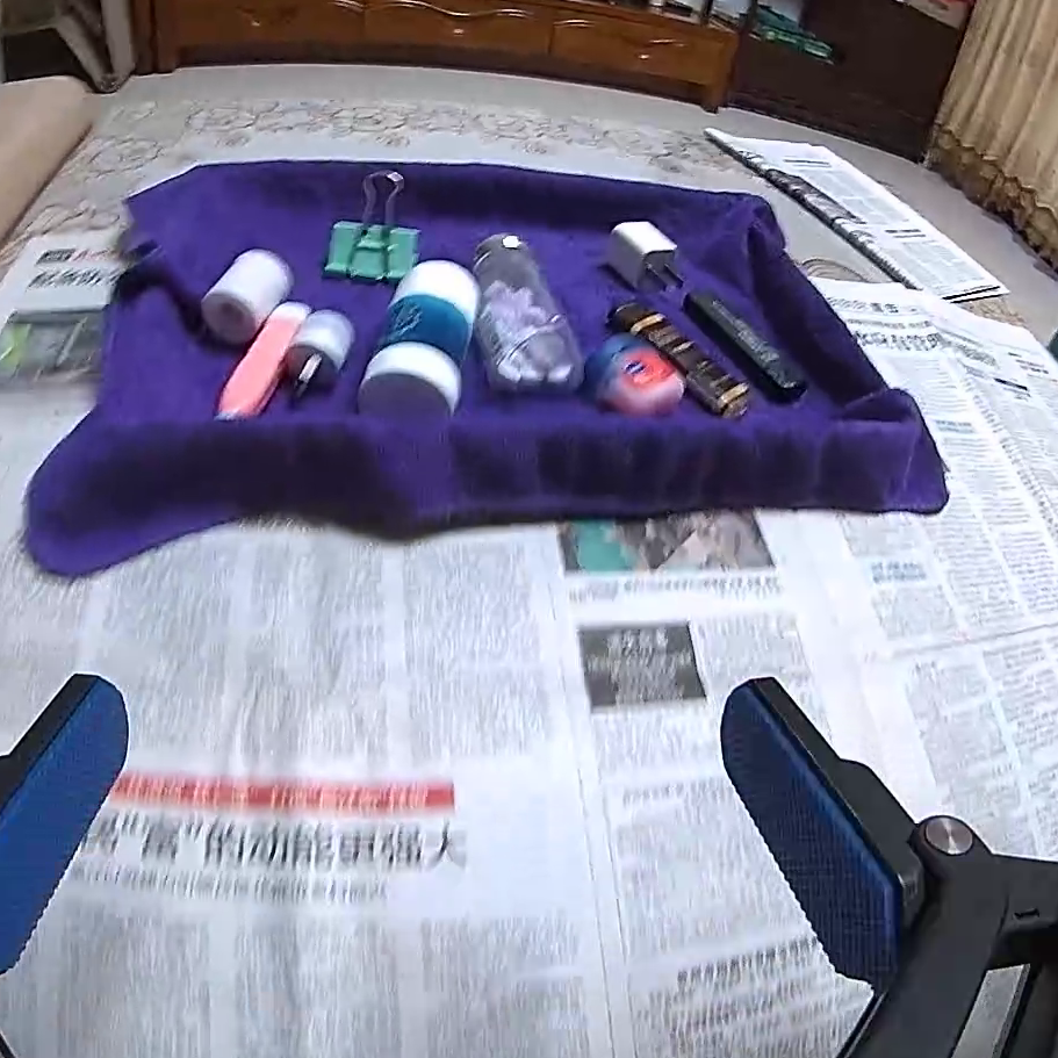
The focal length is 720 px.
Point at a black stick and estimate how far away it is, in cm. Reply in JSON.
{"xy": [747, 344], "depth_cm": 32.5}
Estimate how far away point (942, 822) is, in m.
0.06
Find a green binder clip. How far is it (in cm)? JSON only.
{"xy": [369, 243], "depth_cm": 33.7}
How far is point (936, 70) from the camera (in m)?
1.87
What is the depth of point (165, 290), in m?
0.27
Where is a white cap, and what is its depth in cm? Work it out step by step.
Position in the image: (246, 278)
Endpoints: (210, 335), (280, 257)
Apparent size = √((280 - 210)² + (335 - 257)²) = 105 px
Real size ≈ 4.5 cm
Depth = focal length × real size / apparent size = 720 × 4.5 / 105 = 30.9 cm
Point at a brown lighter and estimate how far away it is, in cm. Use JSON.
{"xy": [681, 359], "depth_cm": 30.9}
